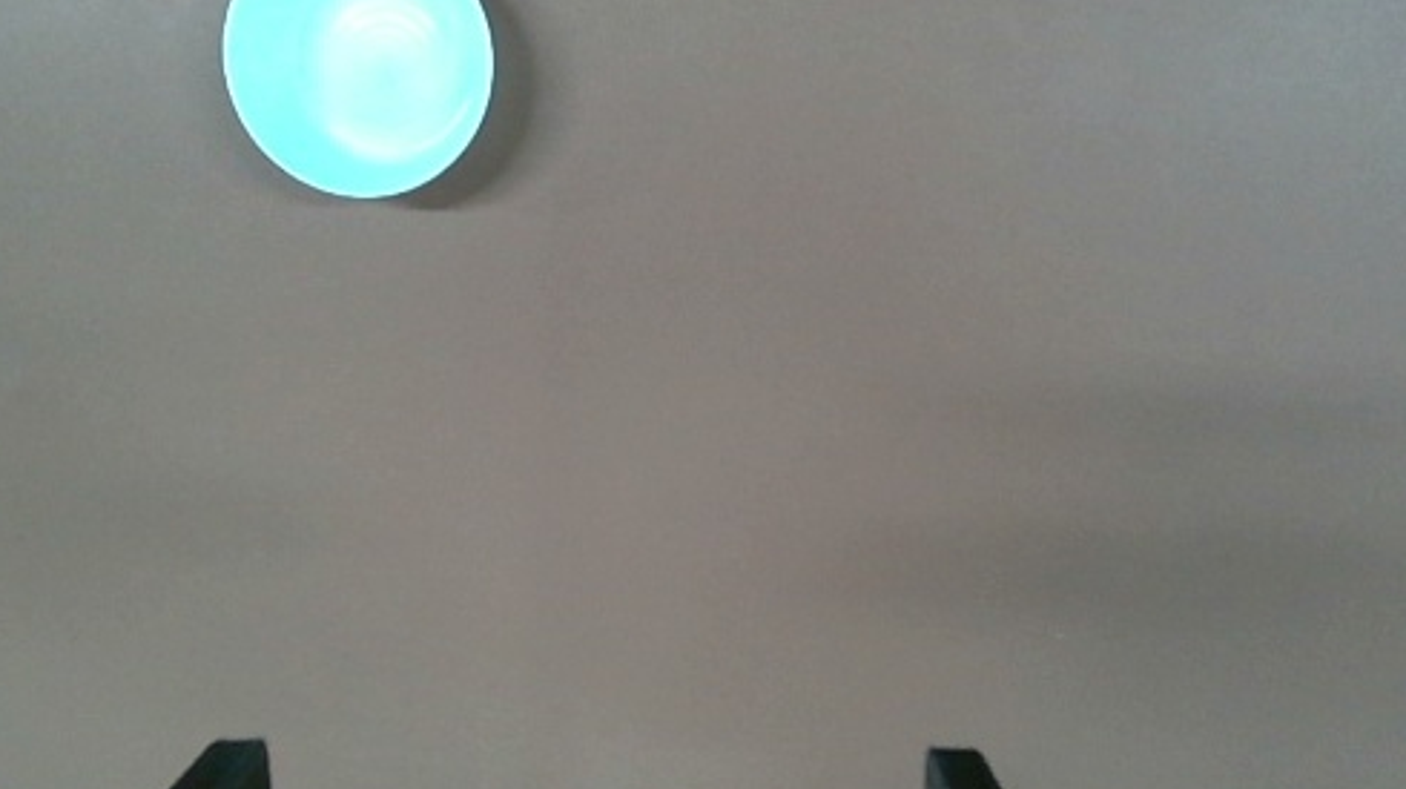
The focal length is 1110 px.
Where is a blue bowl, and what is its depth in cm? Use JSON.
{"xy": [360, 55], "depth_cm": 51.6}
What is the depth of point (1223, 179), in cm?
51.9
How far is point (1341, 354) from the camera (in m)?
0.534
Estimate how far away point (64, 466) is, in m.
0.574
